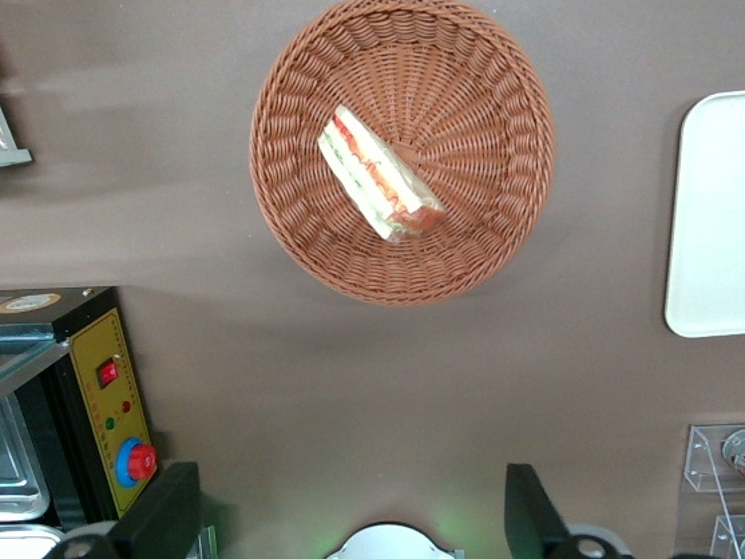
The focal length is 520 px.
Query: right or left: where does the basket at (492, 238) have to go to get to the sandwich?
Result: Left.
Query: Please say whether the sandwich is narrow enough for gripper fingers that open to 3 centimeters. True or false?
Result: False.
